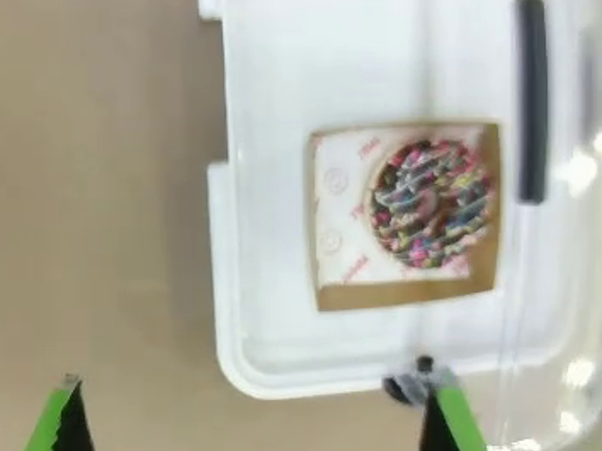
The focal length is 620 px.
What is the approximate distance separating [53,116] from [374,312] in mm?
282

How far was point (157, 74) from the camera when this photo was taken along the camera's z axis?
0.412m

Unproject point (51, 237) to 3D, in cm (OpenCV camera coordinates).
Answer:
(-18.1, 0.8, 42.5)

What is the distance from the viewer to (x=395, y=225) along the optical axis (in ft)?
1.399

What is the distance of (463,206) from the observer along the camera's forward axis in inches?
16.98

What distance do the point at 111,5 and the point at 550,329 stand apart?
1.431ft

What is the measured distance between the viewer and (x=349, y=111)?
1.437 feet

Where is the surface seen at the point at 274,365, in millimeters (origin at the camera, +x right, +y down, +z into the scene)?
(-19, 107, 467)

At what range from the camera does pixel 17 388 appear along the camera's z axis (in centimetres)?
44.6

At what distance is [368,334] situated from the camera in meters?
0.481

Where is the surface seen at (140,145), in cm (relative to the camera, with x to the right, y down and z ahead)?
(-11.2, -5.7, 42.2)

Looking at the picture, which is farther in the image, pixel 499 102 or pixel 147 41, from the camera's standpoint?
pixel 499 102

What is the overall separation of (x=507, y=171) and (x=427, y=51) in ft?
0.363

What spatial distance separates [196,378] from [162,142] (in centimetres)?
18.7

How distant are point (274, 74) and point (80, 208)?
0.169m

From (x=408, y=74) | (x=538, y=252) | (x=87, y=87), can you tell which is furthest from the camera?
(x=538, y=252)

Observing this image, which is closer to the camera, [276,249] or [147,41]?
[147,41]

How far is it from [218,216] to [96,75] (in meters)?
0.131

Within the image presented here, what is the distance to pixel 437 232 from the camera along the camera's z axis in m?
0.435

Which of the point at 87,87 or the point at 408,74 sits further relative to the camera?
the point at 408,74

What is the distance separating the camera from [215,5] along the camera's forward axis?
0.384 m

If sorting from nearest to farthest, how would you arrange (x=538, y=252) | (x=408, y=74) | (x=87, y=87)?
1. (x=87, y=87)
2. (x=408, y=74)
3. (x=538, y=252)

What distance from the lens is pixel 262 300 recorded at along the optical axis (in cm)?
45.6
